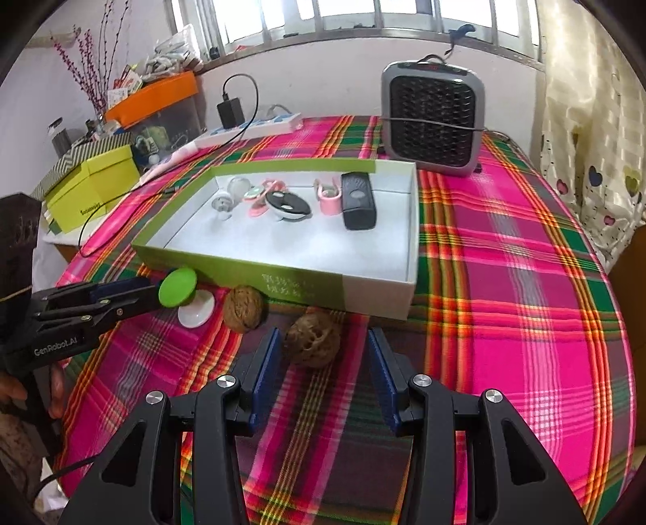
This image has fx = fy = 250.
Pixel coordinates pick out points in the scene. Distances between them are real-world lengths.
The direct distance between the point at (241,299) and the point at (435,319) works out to 11.9 cm.
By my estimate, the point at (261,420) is 7.0 cm from the camera.
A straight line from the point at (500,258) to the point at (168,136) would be 72.4 cm long.
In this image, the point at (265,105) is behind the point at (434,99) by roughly 35.3 cm.
